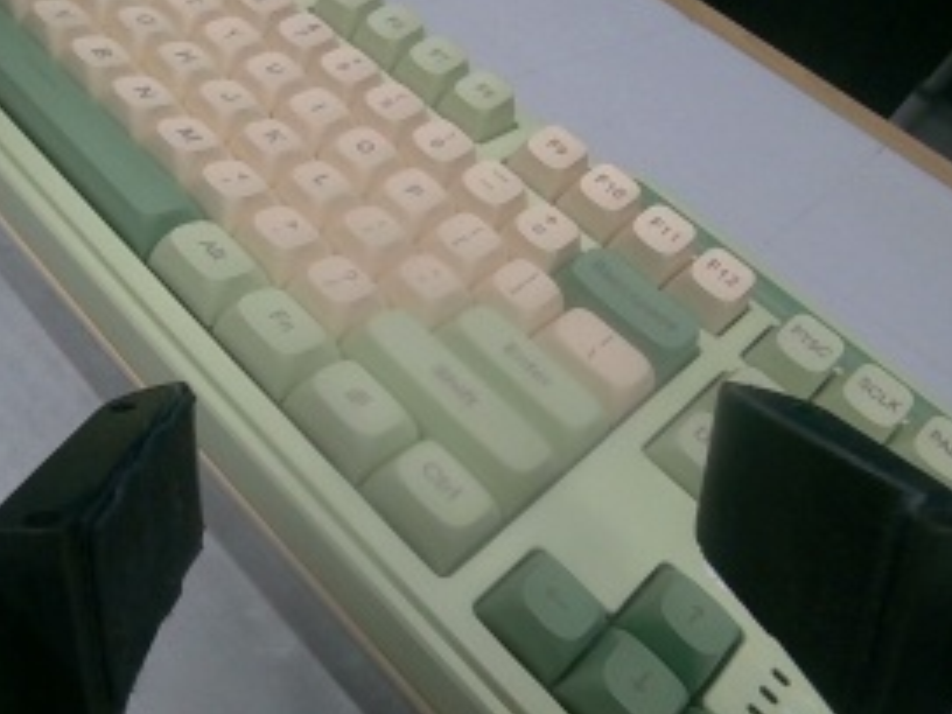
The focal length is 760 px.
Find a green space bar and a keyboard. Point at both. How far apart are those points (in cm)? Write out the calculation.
Green space bar: pixel (120, 180), depth ~ 16.9 cm
Keyboard: pixel (449, 316), depth ~ 17.3 cm
Difference across the image ~ 8.0 cm
Depth difference = 17.3 - 16.9 = 0.4 cm
Total distance = sqrt(difference across the image**2 + depth difference**2) = sqrt(8.0**2 + 0.4**2) = 8.0 cm
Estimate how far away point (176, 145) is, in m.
0.180
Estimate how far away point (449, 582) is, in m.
0.137
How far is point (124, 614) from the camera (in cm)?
7.5
